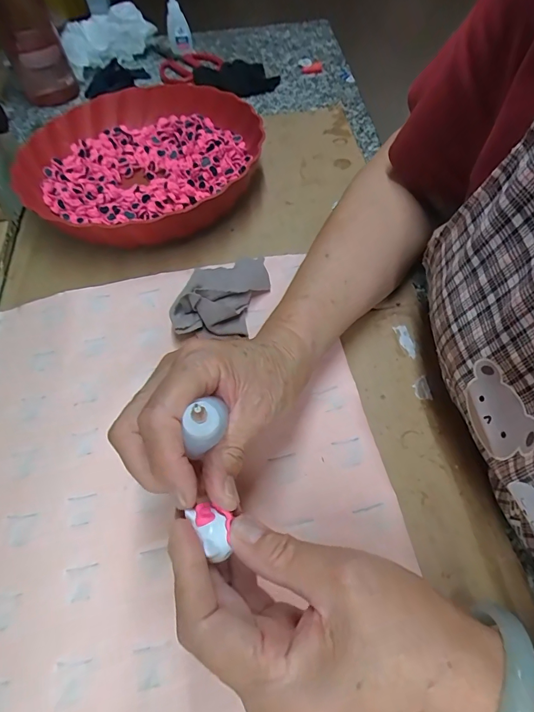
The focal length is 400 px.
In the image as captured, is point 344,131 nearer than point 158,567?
No

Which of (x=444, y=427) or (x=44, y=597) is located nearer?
(x=44, y=597)

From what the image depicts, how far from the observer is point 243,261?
37.0cm

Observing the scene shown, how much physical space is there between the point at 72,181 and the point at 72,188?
0.013m

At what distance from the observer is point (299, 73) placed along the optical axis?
608mm

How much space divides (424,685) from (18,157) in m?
0.526

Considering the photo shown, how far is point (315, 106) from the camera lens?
54.6cm

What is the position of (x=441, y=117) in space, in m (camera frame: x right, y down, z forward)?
(0.113, -0.154, 0.258)

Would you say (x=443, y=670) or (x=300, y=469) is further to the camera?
(x=300, y=469)

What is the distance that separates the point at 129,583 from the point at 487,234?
27.5 centimetres

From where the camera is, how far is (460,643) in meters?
0.143

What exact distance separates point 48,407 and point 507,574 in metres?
0.325

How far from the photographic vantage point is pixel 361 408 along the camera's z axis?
0.924 feet

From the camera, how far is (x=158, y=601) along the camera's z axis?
22.7 centimetres

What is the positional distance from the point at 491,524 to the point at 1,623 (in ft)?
0.954

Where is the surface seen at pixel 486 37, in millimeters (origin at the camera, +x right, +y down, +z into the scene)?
(114, -165, 208)

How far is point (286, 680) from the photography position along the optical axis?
0.129 meters

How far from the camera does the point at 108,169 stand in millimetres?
460

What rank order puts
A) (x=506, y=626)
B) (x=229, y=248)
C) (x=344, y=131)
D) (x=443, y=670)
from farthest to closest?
(x=344, y=131) > (x=229, y=248) > (x=506, y=626) > (x=443, y=670)

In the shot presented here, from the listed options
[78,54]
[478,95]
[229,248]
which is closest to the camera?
[478,95]

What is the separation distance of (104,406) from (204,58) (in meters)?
0.627

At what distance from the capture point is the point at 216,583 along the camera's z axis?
17.0 centimetres

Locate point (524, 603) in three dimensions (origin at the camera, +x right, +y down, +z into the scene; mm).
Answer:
(143, 137, 211)
